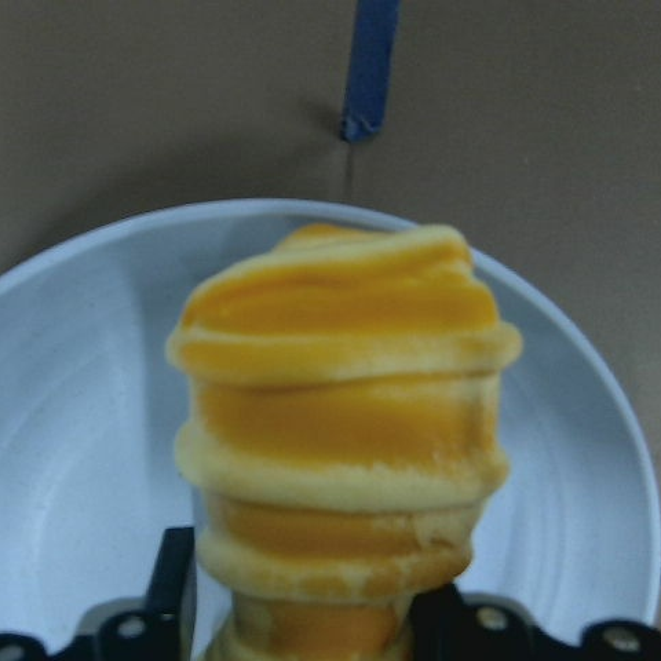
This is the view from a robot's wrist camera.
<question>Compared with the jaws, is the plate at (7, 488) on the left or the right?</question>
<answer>left</answer>
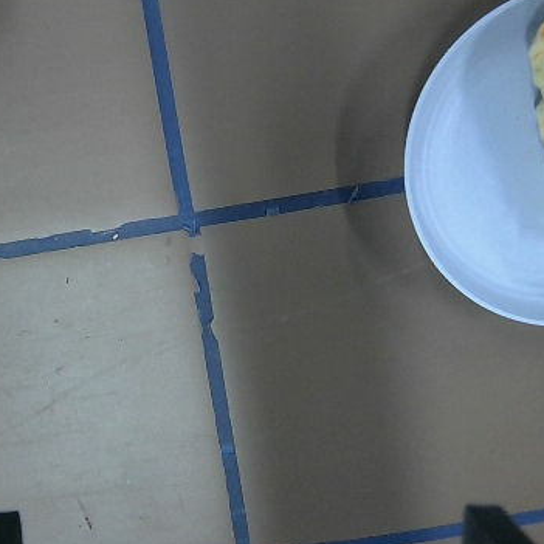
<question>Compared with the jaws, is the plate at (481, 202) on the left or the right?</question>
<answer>right</answer>
